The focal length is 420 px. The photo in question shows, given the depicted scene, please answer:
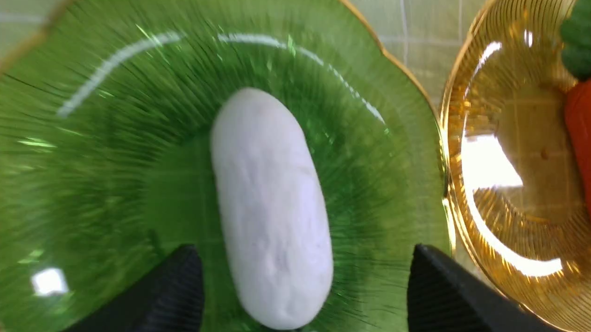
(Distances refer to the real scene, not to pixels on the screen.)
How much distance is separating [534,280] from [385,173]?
0.145m

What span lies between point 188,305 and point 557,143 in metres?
0.327

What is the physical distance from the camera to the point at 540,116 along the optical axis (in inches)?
12.74

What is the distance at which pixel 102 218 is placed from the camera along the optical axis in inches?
8.67

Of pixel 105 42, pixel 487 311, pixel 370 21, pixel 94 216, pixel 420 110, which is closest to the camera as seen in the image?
pixel 487 311

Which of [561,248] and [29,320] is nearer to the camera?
[29,320]

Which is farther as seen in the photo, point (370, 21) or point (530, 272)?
point (530, 272)

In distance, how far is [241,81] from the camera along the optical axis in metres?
0.237

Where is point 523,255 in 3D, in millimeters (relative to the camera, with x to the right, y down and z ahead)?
(168, 66, 310)

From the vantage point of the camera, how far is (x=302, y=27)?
22.1 centimetres

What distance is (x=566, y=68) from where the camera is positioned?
31.4cm

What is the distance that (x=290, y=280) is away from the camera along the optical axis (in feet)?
0.687

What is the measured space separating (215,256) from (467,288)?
17.7 centimetres

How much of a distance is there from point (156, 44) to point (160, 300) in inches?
5.92

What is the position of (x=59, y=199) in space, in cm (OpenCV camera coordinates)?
(-11.5, 1.6, 20.7)

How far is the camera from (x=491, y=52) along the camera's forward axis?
0.908 feet

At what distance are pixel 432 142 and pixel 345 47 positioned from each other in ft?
0.252

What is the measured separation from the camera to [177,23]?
201mm

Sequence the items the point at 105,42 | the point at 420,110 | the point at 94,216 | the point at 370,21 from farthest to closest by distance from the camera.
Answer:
the point at 370,21, the point at 420,110, the point at 94,216, the point at 105,42

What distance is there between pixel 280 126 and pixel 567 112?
245 mm

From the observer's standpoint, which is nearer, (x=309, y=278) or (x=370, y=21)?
(x=309, y=278)

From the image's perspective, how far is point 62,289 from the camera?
0.682ft

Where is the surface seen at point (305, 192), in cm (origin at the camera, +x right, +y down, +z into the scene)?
(0.5, 1.3, 20.5)
